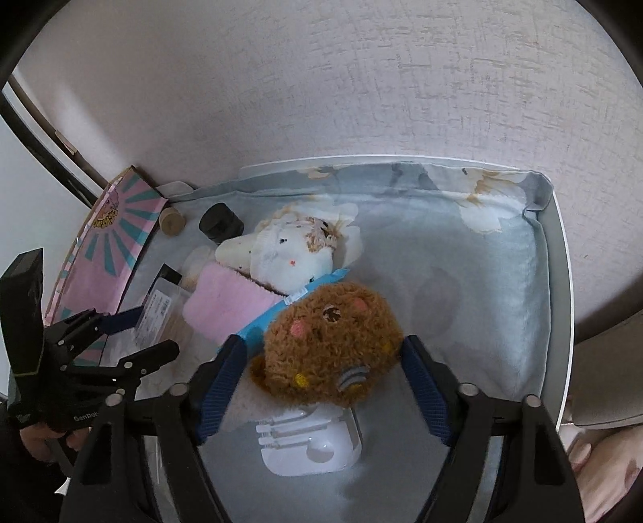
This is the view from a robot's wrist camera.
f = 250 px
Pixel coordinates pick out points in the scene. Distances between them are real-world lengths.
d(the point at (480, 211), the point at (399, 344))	12.6 cm.
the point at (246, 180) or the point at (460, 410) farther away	The point at (246, 180).
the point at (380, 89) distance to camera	12.4 cm.
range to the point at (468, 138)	12.6 cm.
